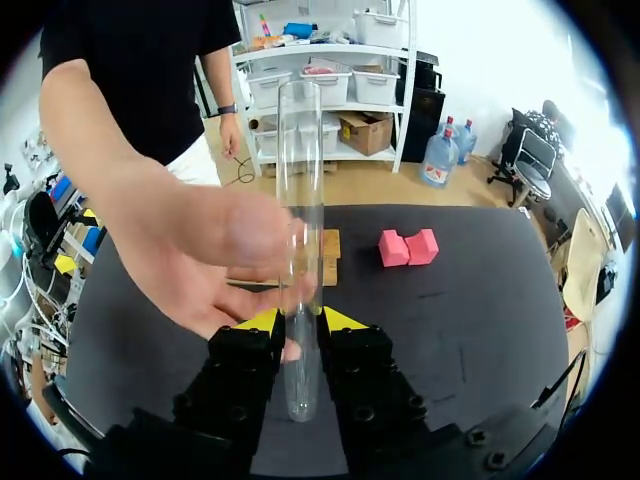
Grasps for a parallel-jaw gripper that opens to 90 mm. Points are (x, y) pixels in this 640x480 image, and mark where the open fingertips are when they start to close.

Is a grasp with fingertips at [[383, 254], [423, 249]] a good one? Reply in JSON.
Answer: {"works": false, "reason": "too_narrow"}

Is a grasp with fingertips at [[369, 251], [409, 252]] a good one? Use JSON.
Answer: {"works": false, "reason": "slips"}

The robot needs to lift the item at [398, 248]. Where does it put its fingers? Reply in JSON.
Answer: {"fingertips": [[404, 236], [406, 269]]}

